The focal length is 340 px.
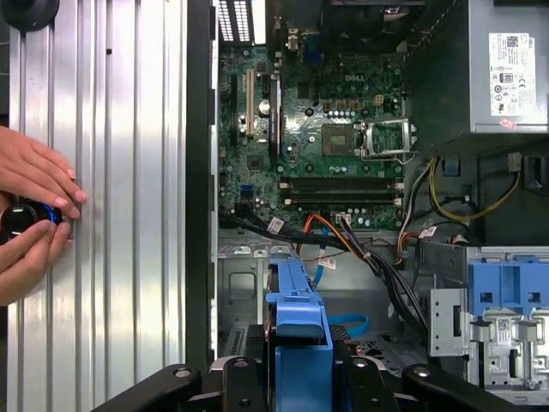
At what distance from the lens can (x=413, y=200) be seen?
0.451 meters

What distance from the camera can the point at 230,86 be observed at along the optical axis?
1.481 ft

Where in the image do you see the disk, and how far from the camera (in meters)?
(298, 317), 0.136 meters

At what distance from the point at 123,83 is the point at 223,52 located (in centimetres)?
14.8

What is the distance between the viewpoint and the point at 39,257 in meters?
0.410

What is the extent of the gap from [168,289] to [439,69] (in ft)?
1.412

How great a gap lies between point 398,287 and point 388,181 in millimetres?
148

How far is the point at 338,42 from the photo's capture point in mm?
379

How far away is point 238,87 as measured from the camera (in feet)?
1.481

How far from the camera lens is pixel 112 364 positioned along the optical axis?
464 mm

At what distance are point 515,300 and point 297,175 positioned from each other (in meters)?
0.271

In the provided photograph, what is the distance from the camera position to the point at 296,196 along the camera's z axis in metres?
0.441

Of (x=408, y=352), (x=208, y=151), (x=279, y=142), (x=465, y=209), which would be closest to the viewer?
(x=208, y=151)

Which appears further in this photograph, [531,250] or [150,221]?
[150,221]

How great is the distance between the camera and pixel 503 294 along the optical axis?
298 millimetres

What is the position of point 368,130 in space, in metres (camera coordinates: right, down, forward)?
(0.126, -0.107, 0.447)

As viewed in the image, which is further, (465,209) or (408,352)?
(465,209)

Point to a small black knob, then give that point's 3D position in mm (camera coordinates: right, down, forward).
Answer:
(22, 219), at (-309, 10, 415)

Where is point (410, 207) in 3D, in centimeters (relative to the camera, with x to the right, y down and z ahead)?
(18.1, -0.5, 44.8)
